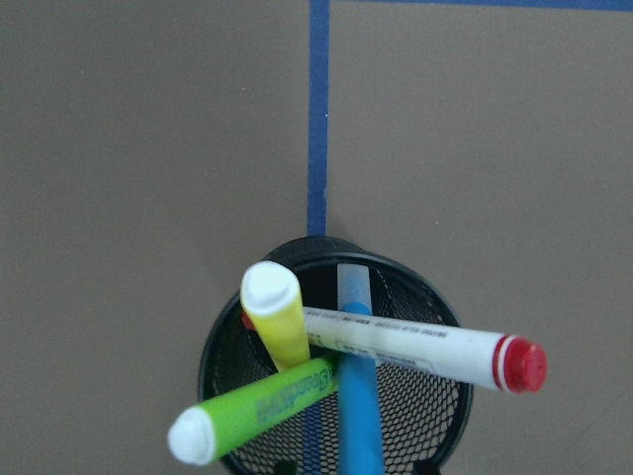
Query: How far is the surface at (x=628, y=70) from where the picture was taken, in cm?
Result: 24.3cm
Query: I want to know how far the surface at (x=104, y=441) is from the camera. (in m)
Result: 0.243m
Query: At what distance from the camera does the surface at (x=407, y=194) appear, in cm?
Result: 24.1cm
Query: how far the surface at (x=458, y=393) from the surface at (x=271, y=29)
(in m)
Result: 0.188m
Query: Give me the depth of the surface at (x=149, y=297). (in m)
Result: 0.237m
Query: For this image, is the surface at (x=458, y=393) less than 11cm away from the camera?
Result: nope
